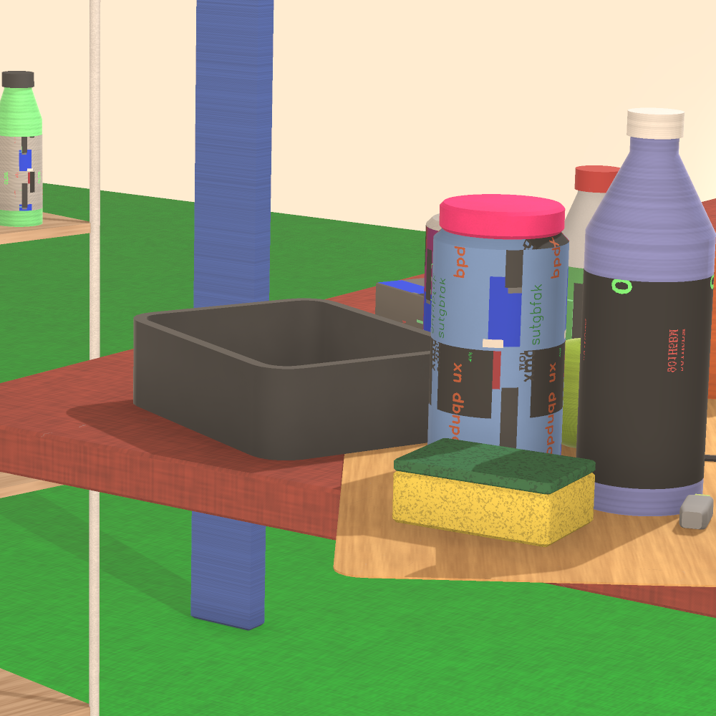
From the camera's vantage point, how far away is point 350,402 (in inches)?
60.13

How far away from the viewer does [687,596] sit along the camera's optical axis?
1.34 meters

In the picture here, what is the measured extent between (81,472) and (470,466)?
28.7 cm

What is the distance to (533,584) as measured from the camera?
153.92 inches

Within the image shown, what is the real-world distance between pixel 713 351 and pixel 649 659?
194.9 centimetres

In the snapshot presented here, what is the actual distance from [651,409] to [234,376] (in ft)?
0.86

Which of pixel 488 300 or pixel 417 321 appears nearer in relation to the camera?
pixel 488 300

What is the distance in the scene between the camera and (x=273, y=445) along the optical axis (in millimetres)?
1513

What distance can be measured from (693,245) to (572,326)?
275mm

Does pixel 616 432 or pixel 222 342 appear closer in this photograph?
pixel 616 432

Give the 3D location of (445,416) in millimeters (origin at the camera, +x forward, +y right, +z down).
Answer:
(1469, 49, 32)

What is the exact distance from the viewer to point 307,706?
3368mm

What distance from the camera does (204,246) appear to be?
3.60 metres

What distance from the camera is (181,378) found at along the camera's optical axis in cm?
158.6

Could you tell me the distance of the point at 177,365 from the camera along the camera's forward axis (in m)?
1.59

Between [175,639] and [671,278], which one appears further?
[175,639]

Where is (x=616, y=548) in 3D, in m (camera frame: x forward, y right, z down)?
(1.351, 0.132, 0.097)
